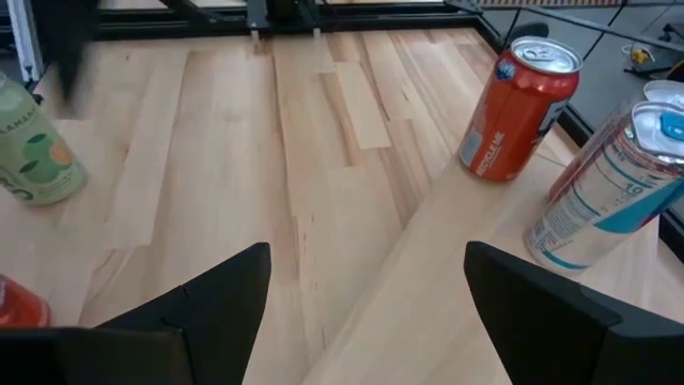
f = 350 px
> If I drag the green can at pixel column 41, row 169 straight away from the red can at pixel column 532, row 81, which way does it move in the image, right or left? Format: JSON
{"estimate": "left"}
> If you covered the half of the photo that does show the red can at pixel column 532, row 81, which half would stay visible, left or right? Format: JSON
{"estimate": "left"}
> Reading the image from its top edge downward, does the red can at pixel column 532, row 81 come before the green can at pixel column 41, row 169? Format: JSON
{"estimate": "yes"}
